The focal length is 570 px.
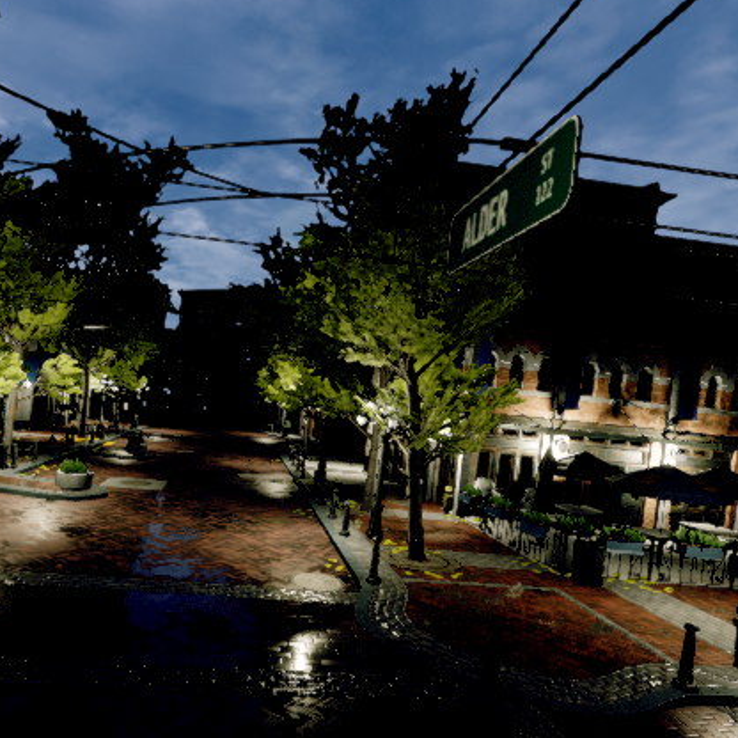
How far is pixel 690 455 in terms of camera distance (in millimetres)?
20984

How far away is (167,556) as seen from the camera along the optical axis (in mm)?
10965

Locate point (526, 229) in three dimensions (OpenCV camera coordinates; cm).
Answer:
(88, -80, 351)

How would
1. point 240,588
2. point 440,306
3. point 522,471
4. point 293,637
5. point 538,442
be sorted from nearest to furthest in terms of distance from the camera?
point 293,637, point 240,588, point 440,306, point 538,442, point 522,471

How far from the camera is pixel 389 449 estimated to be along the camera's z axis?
27.0m

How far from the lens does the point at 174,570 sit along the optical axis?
33.3 feet

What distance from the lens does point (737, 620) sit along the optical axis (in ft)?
29.5

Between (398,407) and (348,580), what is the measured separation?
3564 millimetres

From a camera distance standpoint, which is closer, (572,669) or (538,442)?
(572,669)

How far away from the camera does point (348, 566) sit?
11.6 metres

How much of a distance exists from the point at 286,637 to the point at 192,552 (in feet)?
14.5

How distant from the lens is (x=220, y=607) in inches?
340

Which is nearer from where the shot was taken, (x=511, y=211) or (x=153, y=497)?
(x=511, y=211)

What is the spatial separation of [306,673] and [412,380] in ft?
22.8

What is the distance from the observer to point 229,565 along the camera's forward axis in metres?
10.9

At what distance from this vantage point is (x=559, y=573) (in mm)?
13019

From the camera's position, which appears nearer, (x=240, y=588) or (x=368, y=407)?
(x=240, y=588)

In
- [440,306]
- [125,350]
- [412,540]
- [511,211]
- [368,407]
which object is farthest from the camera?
[125,350]

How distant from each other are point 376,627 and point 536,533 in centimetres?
601

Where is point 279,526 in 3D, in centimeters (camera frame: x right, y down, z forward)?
(-245, 426, 1493)

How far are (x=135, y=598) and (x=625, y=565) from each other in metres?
11.9

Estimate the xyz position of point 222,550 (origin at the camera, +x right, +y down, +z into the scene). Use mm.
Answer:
(-3217, 3980, 11866)

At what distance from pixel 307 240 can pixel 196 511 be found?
26.4 ft
